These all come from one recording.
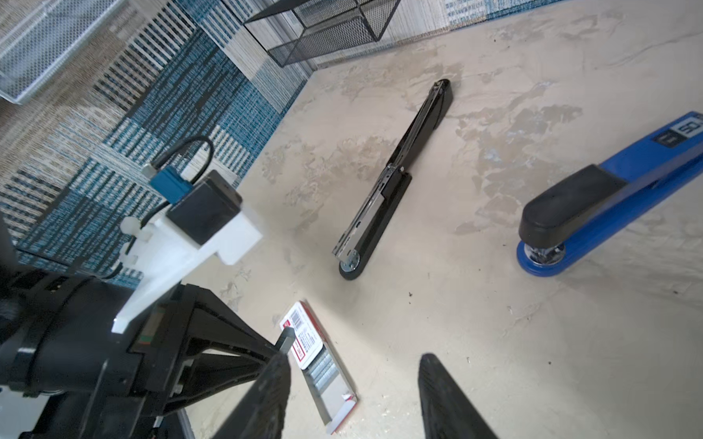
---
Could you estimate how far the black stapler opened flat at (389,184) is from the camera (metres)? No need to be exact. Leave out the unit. 0.34
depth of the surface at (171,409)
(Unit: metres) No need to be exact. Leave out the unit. 0.17
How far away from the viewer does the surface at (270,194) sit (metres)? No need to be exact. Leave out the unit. 0.56
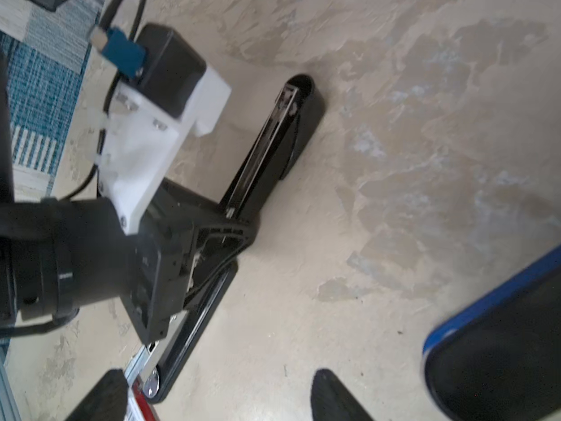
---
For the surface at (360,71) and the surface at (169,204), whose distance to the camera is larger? surface at (360,71)
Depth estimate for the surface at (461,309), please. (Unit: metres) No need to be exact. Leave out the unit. 0.17
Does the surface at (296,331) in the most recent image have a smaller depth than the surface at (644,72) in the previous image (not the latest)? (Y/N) Y
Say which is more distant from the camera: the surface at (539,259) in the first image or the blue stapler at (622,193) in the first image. surface at (539,259) in the first image
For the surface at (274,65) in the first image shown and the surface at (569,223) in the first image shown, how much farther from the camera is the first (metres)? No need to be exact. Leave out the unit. 0.57
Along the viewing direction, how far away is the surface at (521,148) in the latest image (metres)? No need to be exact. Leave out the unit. 0.17
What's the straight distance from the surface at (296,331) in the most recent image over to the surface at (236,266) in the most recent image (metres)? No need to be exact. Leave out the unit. 0.07
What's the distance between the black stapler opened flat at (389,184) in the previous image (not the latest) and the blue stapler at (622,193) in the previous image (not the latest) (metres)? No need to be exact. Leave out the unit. 0.21
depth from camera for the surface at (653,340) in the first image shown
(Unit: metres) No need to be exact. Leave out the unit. 0.17
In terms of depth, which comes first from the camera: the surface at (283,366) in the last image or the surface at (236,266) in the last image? surface at (283,366) in the last image
